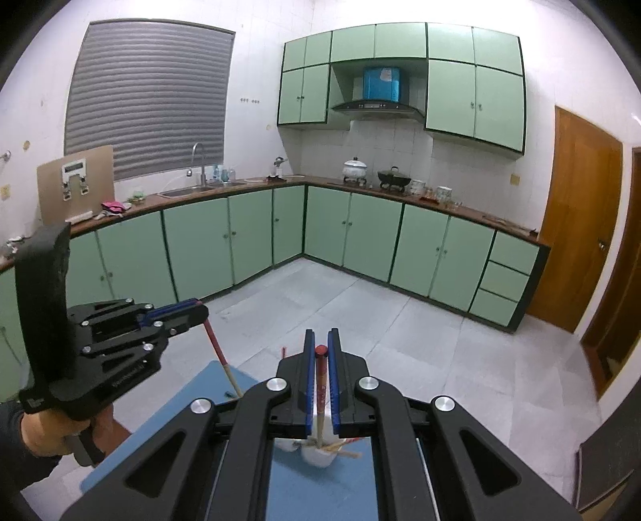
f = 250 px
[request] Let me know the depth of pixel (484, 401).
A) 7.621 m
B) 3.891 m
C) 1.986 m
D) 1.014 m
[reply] D)
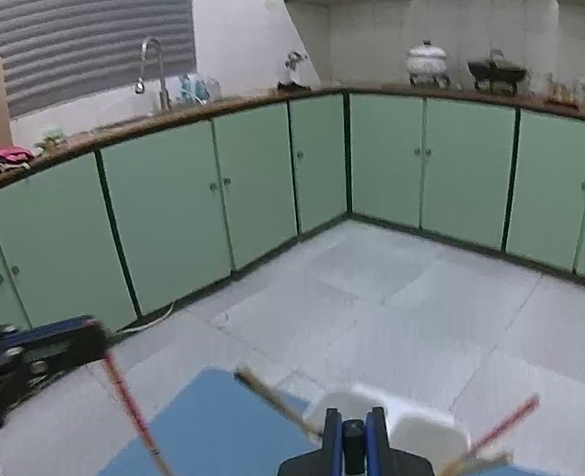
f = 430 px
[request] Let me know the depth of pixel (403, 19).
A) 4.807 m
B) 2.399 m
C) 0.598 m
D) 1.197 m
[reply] B)
